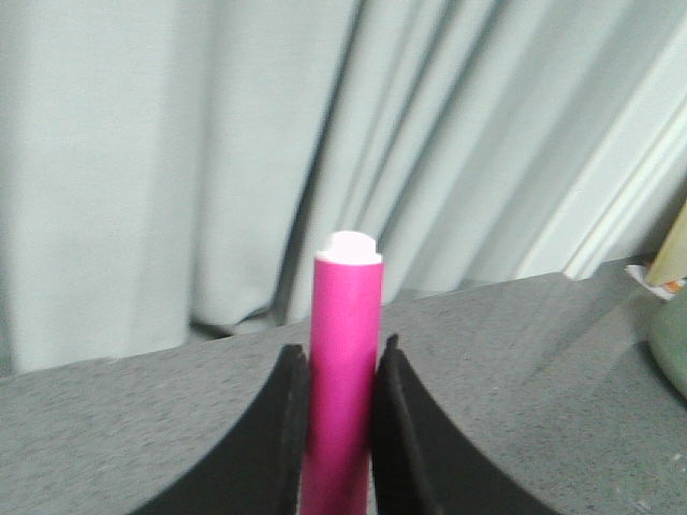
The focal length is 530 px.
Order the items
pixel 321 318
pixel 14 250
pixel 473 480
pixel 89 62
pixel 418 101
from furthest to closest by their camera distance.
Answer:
1. pixel 418 101
2. pixel 14 250
3. pixel 89 62
4. pixel 321 318
5. pixel 473 480

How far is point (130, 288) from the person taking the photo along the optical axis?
37.1 cm

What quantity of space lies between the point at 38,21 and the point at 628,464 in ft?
1.952

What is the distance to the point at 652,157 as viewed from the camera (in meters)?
0.721

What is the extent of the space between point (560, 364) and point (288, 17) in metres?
0.494

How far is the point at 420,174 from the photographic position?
1.785ft

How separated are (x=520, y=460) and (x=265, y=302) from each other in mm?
278

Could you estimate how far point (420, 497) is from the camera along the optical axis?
63mm

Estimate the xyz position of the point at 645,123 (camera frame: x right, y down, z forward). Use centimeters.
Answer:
(38.0, -14.2, 67.3)

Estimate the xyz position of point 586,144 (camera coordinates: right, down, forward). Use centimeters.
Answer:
(29.1, -11.1, 64.1)

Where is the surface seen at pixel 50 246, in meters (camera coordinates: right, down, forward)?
(-0.179, 0.006, 0.327)

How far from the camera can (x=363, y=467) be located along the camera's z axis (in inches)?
4.13

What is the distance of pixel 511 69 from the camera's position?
49.0 cm

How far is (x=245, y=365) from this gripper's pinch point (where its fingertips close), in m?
0.362

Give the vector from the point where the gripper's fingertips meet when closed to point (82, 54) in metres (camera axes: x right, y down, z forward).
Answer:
(-0.130, -0.124, 0.150)

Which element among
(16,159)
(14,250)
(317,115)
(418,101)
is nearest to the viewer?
(16,159)

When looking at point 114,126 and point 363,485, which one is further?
point 114,126

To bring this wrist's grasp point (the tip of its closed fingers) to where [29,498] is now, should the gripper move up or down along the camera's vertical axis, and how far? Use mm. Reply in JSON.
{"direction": "down", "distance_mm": 123}

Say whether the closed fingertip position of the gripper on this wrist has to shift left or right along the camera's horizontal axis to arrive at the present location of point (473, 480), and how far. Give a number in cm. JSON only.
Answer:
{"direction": "right", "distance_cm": 1.7}

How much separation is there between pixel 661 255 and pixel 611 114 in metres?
0.351

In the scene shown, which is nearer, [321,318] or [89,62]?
[321,318]

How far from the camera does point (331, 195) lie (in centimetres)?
46.4

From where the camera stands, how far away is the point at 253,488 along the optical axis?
64 mm

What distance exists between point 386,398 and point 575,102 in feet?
1.899

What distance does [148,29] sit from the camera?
27.1cm

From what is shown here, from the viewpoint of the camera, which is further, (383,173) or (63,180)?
(383,173)

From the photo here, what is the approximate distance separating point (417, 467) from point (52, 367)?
0.399m
